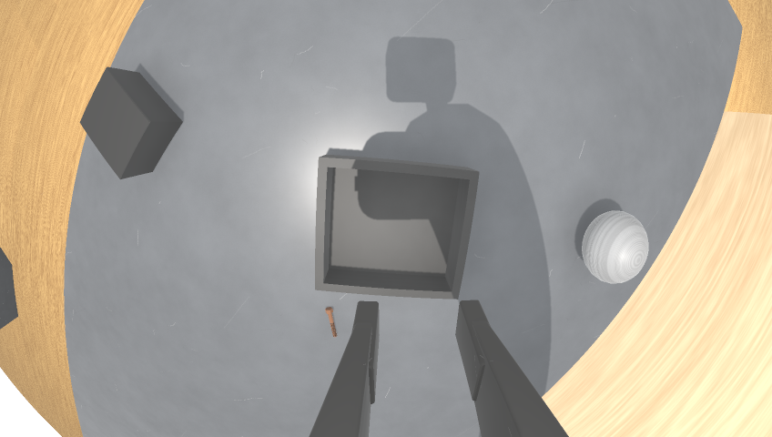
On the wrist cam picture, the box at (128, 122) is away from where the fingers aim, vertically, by 9.2 centimeters up.
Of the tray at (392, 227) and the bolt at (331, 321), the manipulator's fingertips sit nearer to the tray.
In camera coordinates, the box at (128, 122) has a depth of 18.1 centimeters.
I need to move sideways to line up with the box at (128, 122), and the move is 21.8 centimeters left.
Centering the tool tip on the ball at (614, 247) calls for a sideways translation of 17.2 centimeters right.
